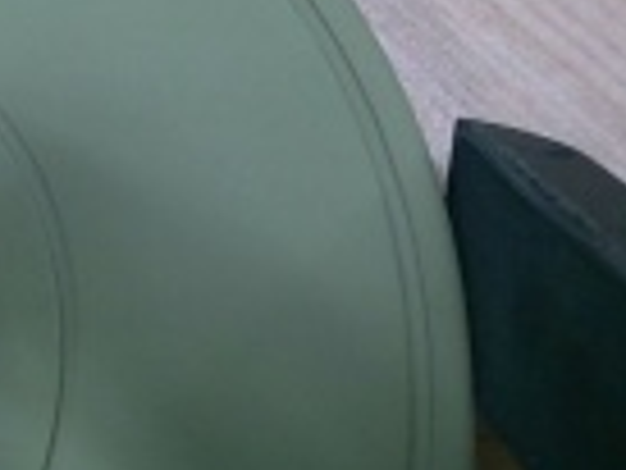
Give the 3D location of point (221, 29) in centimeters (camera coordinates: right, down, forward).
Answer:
(-0.9, -1.9, 9.4)

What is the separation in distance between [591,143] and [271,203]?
0.043 m

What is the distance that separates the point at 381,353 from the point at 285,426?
0.41 inches

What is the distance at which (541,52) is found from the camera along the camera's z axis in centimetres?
12.0

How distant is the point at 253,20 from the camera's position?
9.4 centimetres

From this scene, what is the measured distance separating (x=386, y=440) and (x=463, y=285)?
0.051 ft

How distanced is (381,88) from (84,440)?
4.2 cm

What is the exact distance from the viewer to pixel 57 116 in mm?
93

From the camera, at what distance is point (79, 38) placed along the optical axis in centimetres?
9.4

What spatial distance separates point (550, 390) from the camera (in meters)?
0.083

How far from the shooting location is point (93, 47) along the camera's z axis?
93 mm

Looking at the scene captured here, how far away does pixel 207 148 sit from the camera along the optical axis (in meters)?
0.092

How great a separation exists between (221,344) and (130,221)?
0.014m

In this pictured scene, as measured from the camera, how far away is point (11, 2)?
94mm

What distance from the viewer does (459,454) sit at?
0.090 meters

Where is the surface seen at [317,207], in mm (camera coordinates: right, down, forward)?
(0, -3, 92)

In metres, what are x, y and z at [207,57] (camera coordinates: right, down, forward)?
(-0.010, -0.017, 0.093)

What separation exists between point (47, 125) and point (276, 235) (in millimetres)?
24
